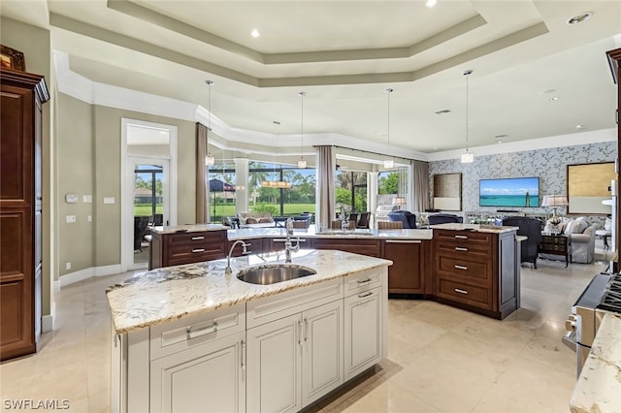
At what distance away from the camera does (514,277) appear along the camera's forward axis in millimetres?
3604

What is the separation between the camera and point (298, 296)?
1750mm

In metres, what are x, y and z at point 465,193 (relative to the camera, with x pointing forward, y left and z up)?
(10.41, -5.44, 0.46)

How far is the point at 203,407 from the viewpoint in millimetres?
1364

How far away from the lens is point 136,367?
47.1 inches

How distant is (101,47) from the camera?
306 cm

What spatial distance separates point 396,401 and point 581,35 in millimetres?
3594

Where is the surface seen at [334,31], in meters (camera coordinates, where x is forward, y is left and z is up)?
(3.16, -0.25, 1.87)

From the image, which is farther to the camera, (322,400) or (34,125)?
(34,125)

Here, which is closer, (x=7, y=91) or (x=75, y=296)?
(x=7, y=91)

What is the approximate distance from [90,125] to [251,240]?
11.2ft

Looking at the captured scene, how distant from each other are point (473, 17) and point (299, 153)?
19.7 feet

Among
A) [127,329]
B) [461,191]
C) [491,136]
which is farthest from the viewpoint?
[461,191]

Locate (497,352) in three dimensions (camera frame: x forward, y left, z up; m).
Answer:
(2.62, -1.65, -1.29)

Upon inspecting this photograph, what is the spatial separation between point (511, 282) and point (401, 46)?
3.09 m

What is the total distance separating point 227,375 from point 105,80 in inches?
202

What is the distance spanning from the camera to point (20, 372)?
7.57 feet

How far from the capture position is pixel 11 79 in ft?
7.72

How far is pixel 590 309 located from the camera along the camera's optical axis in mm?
1103

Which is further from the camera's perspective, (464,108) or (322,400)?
(464,108)

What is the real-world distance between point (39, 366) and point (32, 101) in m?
2.18

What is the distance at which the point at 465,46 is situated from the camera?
10.6ft

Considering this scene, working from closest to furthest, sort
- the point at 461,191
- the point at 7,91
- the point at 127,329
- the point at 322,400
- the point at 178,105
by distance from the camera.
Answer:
the point at 127,329 < the point at 322,400 < the point at 7,91 < the point at 178,105 < the point at 461,191
